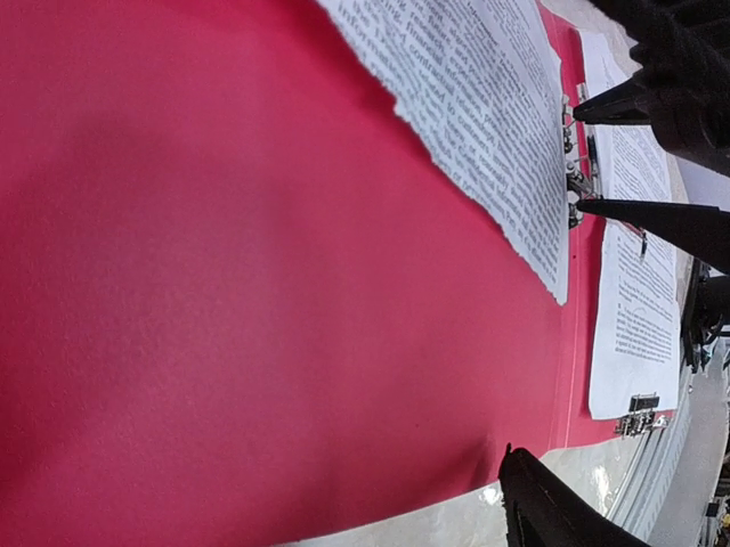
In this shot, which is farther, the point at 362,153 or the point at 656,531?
the point at 656,531

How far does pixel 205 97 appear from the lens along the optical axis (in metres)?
0.081

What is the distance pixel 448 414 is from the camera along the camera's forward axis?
0.129m

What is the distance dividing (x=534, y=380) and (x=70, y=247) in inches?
6.68

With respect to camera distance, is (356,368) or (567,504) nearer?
(567,504)

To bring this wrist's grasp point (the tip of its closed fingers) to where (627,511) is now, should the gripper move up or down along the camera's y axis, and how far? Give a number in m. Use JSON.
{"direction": "down", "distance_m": 0.136}

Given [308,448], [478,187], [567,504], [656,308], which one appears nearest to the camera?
[567,504]

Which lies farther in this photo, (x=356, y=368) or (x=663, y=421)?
(x=663, y=421)

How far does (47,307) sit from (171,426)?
3.6 cm

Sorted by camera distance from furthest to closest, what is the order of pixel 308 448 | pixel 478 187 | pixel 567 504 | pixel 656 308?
pixel 656 308
pixel 478 187
pixel 308 448
pixel 567 504

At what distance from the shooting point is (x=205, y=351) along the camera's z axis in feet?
0.268

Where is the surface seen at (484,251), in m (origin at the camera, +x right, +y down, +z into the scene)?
(0.043, -0.008, 0.141)

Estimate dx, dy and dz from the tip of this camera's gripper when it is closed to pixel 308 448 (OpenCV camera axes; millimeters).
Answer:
(-16, -6, 3)

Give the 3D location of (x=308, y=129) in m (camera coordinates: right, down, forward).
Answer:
(-0.015, -0.037, 0.098)

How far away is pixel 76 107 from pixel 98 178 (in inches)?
0.67

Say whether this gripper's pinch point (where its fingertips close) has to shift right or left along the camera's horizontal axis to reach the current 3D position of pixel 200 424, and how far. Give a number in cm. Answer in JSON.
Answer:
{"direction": "left", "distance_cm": 3.7}

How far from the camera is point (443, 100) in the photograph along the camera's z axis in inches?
5.10

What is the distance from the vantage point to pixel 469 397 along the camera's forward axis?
0.135 metres

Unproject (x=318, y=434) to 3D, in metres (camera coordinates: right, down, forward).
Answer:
(-0.012, 0.042, 0.099)

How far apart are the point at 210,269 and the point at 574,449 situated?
0.667 ft

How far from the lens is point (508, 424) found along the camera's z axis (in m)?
0.149

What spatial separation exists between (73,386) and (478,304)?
4.87 inches

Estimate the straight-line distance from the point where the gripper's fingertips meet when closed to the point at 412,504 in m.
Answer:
0.041

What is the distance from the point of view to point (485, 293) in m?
0.141

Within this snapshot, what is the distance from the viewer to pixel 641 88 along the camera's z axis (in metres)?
0.116

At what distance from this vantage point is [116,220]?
71mm

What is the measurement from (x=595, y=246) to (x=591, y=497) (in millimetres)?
155
